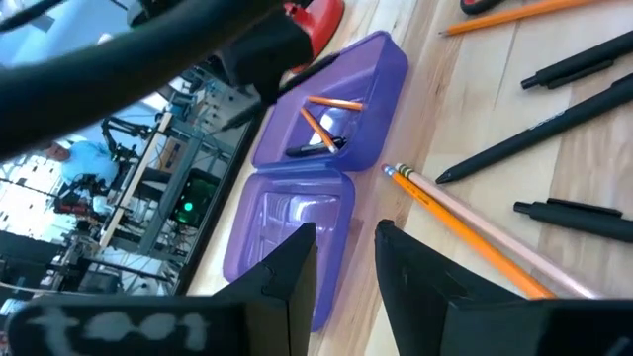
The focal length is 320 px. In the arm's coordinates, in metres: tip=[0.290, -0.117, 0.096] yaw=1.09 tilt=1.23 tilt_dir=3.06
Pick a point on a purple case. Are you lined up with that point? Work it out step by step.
Purple case: at (298, 192)
Spot straight below the gripper: (497, 310)
Error right in the image ≈ -0.158 m
Error up in the image ≈ 0.164 m
Image right, in the arm's axes = (cos(yaw), sin(yaw)) = (cos(1.09), sin(1.09)) = (0.462, 0.887)
Image up, in the arm's axes = (-sin(yaw), cos(yaw)) = (-0.887, 0.462)
Move = error right * image right + error up * image up = -0.158 * (0.462, 0.887) + 0.164 * (-0.887, 0.462) = (-0.218, -0.064) m
Goal = tip + move = (0.290, -0.117) + (-0.218, -0.064) = (0.072, -0.181) m
Distance to move = sqrt((-0.218)^2 + (-0.064)^2) = 0.227 m
Lined up (within 0.02 m)? 0.227 >= 0.02, so no
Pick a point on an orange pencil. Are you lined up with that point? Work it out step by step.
Orange pencil: at (535, 286)
Spot straight below the gripper: (497, 310)
Error right in the image ≈ 0.023 m
Error up in the image ≈ 0.004 m
Image right, in the arm's axes = (cos(yaw), sin(yaw)) = (cos(1.09), sin(1.09)) = (0.462, 0.887)
Image up, in the arm's axes = (-sin(yaw), cos(yaw)) = (-0.887, 0.462)
Move = error right * image right + error up * image up = 0.023 * (0.462, 0.887) + 0.004 * (-0.887, 0.462) = (0.007, 0.022) m
Goal = tip + move = (0.290, -0.117) + (0.007, 0.022) = (0.297, -0.095) m
Distance to move = sqrt(0.007^2 + 0.022^2) = 0.023 m
Lined up (within 0.02 m)? 0.023 >= 0.02, so no
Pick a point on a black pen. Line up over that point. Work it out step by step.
Black pen: at (598, 221)
Spot straight below the gripper: (497, 310)
Error right in the image ≈ 0.060 m
Error up in the image ≈ 0.022 m
Image right, in the arm's axes = (cos(yaw), sin(yaw)) = (cos(1.09), sin(1.09)) = (0.462, 0.887)
Image up, in the arm's axes = (-sin(yaw), cos(yaw)) = (-0.887, 0.462)
Move = error right * image right + error up * image up = 0.060 * (0.462, 0.887) + 0.022 * (-0.887, 0.462) = (0.008, 0.063) m
Goal = tip + move = (0.290, -0.117) + (0.008, 0.063) = (0.298, -0.054) m
Distance to move = sqrt(0.008^2 + 0.063^2) = 0.064 m
Lined up already (within 0.02 m)? 0.064 >= 0.02, so no
